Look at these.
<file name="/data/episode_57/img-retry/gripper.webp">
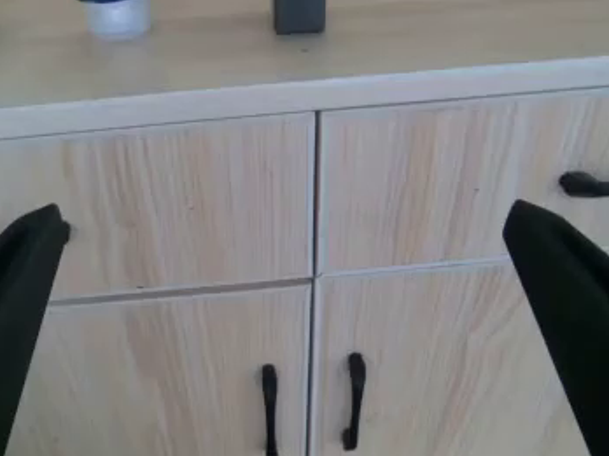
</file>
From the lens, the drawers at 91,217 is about 36 centimeters away.
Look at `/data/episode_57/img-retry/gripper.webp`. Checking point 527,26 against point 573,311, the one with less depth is point 573,311.
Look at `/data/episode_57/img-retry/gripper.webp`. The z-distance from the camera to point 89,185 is 34 centimeters.
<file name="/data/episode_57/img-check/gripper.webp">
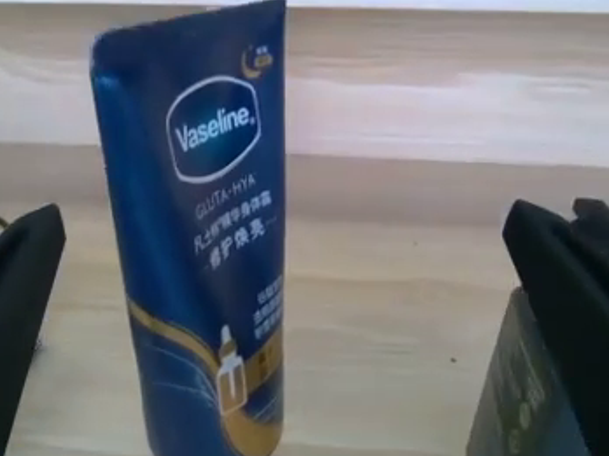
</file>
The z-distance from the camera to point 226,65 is 16 centimeters.
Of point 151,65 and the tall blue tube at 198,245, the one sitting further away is the tall blue tube at 198,245.
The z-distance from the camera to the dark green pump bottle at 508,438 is 21 centimeters.
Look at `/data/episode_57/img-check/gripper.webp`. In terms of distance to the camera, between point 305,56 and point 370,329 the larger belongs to point 305,56.
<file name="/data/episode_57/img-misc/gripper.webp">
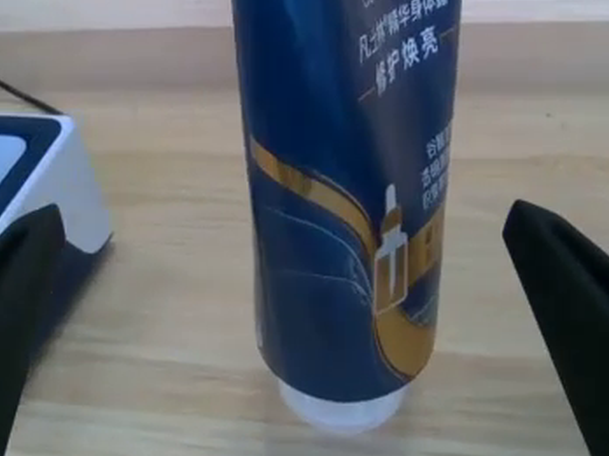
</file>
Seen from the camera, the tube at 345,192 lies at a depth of 12 centimeters.
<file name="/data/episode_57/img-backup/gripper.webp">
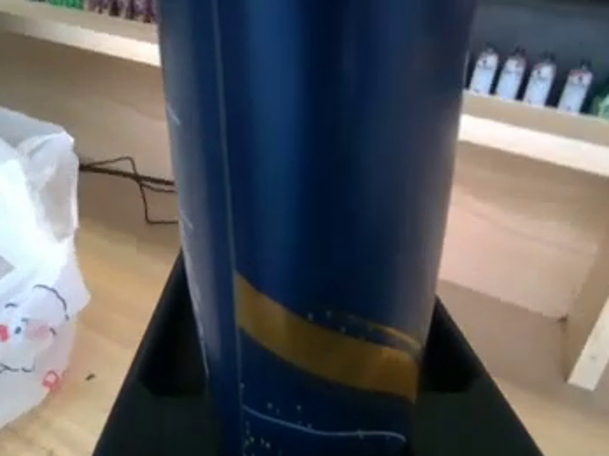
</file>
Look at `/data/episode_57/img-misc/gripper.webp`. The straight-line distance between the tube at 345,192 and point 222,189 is 21 centimeters.
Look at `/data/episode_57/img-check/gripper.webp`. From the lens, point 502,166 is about 60 centimeters away.
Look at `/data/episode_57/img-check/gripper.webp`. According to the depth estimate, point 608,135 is 59 centimeters from the camera.
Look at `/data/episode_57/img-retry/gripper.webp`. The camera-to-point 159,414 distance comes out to 51 centimeters.
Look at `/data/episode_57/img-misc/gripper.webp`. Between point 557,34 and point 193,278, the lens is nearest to point 193,278.
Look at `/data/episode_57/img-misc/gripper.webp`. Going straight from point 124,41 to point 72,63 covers 6 centimeters.
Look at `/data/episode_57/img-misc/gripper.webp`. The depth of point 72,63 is 49 centimeters.
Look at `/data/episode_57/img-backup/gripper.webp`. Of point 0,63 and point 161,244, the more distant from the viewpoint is point 0,63.
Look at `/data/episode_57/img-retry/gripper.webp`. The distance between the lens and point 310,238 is 40 centimeters.
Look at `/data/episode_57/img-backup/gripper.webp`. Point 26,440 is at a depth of 31 centimeters.
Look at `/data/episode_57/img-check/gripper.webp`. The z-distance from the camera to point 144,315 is 17 centimeters.
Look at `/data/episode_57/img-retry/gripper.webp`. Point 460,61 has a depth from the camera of 34 centimeters.
